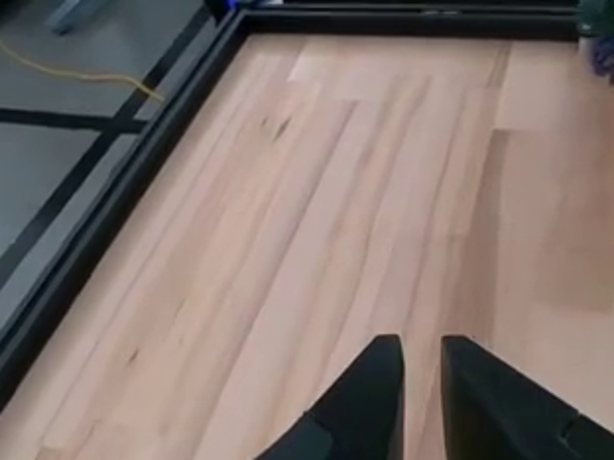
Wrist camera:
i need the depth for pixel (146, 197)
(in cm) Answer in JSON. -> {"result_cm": 50.0}
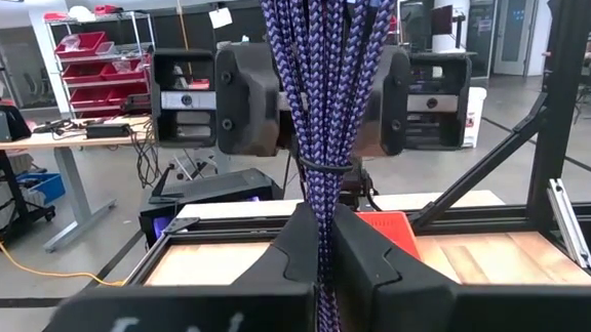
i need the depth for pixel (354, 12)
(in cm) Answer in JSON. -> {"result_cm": 8.8}
